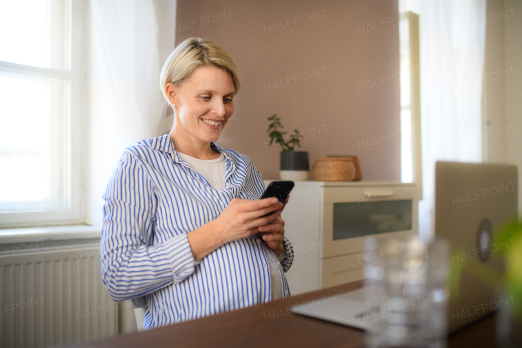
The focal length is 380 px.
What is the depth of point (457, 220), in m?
0.630
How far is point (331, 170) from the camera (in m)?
2.287
